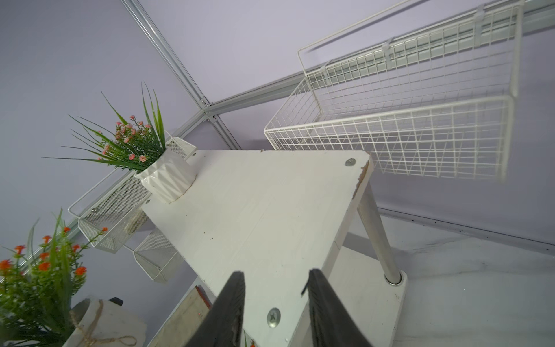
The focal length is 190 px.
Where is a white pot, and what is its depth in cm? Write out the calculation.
Location: (168, 177)
Edge pixels: (155, 162), (183, 193)
Span in pixels = √((183 - 155)² + (193 - 162)²) = 42 px
Real span ≈ 7.8 cm
Distance = focal length × real span / span in pixels = 190 × 7.8 / 42 = 35.3 cm
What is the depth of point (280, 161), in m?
0.300
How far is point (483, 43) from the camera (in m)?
0.220
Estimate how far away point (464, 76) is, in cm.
25.7
